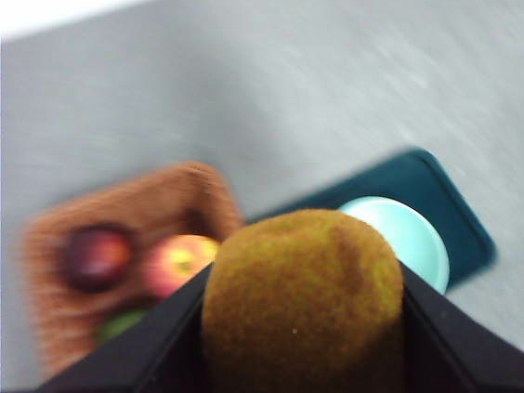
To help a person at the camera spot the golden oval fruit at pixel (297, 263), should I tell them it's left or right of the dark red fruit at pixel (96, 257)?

Right

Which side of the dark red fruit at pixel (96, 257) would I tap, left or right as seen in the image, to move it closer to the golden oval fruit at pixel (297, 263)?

Left

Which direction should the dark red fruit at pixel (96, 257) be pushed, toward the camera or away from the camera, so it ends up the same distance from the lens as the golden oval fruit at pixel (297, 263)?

Toward the camera

